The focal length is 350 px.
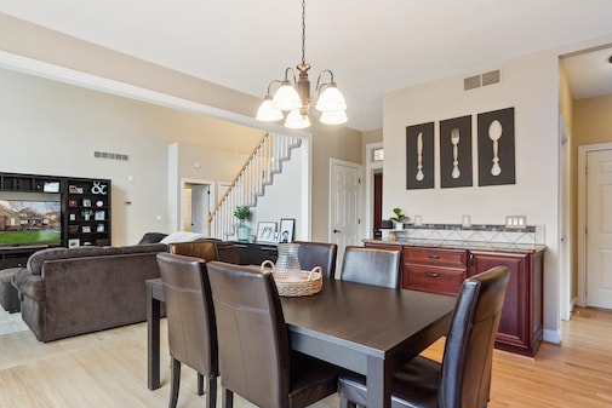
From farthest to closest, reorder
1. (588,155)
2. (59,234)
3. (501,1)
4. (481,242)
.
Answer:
(59,234)
(588,155)
(481,242)
(501,1)

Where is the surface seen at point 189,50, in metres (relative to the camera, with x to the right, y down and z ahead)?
(-1.14, -1.49, 3.32)

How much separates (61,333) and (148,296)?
1.58 m

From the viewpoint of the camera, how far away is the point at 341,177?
584cm

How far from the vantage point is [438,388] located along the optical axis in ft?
4.72

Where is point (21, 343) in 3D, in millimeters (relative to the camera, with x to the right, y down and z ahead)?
(-2661, 1300, 3053)

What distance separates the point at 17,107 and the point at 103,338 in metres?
5.96

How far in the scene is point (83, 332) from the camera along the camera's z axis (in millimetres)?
3258

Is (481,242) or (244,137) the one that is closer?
(481,242)

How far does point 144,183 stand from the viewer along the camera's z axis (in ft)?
26.9

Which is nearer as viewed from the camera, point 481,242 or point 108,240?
point 481,242

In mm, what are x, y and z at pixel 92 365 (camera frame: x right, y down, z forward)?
(-1714, 1292, 2650)

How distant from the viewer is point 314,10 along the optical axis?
2710 millimetres

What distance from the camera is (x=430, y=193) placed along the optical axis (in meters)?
4.12

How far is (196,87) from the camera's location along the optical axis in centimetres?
390

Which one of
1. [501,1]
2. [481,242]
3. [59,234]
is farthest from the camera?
[59,234]

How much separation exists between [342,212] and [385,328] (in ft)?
14.7

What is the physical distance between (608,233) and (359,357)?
4881 mm

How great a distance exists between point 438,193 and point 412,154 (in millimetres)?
559

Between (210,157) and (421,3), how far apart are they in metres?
7.19

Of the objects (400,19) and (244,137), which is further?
(244,137)

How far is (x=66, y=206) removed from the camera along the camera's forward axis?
6.96 m

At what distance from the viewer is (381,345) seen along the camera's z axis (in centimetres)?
120
